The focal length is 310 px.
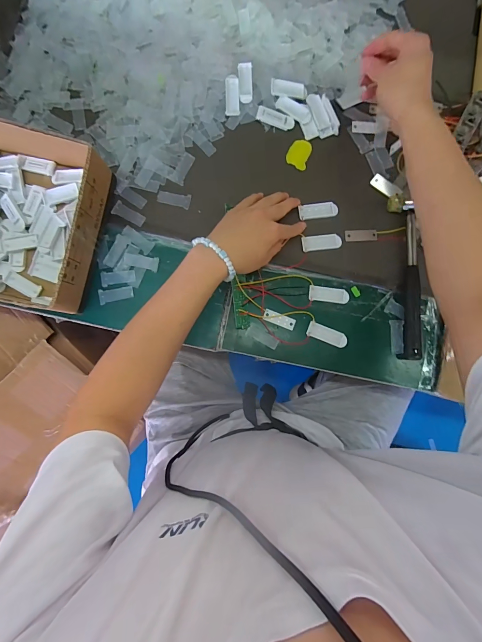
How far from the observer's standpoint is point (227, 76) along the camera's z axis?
464mm

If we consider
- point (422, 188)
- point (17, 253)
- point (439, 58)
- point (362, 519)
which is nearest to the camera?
point (362, 519)

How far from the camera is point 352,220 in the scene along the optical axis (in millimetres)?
467

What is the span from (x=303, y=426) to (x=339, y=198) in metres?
0.375

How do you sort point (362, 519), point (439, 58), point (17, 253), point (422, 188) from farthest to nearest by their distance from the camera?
point (439, 58) > point (17, 253) > point (422, 188) > point (362, 519)

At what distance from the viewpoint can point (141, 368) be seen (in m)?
0.343

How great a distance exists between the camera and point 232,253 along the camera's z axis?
39.9cm

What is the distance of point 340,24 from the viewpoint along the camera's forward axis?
48.6 cm

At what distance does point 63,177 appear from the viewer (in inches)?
17.54

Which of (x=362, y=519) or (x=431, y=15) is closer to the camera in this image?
(x=362, y=519)

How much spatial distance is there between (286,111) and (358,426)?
536 mm

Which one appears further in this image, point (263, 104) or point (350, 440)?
point (350, 440)

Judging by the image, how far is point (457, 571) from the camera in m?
0.170

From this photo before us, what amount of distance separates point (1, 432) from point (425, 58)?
34.08 inches

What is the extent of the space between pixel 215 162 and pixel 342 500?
458 mm

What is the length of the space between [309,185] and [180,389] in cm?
40.5

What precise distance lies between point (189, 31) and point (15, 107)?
0.282 metres

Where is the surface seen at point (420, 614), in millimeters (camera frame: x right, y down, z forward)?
(86, 141, 150)

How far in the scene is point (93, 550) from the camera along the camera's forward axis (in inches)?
8.83

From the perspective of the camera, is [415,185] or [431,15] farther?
[431,15]

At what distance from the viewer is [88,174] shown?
1.239 feet

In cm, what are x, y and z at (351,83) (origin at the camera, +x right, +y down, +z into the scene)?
(17.2, -37.1, 48.7)

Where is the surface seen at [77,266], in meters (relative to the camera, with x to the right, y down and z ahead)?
(-0.207, -0.070, 0.396)
